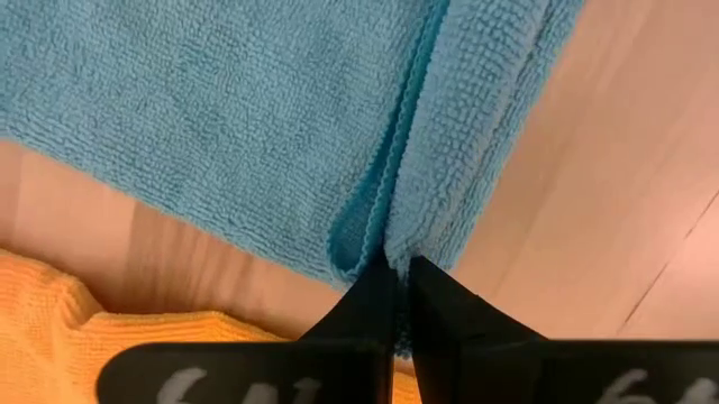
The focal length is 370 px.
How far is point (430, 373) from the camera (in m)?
0.075
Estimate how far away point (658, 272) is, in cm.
12.0
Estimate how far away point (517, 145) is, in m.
0.114
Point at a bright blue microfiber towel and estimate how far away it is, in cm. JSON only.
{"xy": [306, 121], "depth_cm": 11.6}
